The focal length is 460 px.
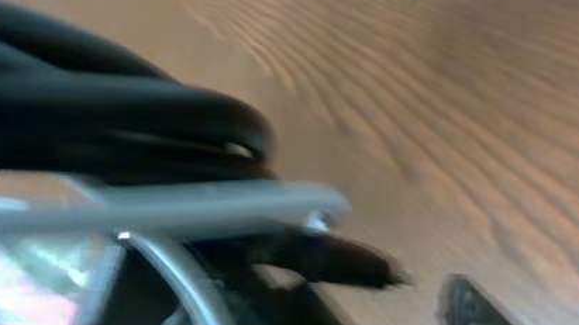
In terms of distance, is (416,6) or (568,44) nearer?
(568,44)

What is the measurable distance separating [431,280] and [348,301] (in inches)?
2.80

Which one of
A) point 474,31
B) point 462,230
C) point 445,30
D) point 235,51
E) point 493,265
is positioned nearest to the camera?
point 493,265

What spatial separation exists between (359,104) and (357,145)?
0.034 metres

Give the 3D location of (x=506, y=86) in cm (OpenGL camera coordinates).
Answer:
(12.6, 4.4, -25.1)

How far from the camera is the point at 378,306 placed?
28.8 cm

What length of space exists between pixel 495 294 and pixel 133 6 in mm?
776

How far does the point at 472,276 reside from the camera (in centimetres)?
23.9

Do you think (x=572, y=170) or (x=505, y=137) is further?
(x=505, y=137)

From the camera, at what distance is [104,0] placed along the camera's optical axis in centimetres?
79.9

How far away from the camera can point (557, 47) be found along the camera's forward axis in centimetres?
23.1

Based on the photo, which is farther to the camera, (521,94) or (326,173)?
(326,173)

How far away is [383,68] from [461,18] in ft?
0.231

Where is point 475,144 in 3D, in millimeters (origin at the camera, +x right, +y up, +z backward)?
(110, 11, -259)

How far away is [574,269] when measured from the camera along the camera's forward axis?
0.646 ft

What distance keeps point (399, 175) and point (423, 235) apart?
4.7 centimetres

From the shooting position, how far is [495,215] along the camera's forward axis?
0.236 metres

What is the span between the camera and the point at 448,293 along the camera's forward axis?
24.5 centimetres

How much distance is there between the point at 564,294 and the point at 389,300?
0.108 meters

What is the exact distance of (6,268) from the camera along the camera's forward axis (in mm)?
953

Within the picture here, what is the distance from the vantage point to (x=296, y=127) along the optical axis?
16.54 inches

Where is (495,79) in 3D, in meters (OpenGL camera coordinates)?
(0.122, 0.050, -0.259)

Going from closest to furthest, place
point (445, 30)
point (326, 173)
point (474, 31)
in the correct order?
point (474, 31) → point (445, 30) → point (326, 173)
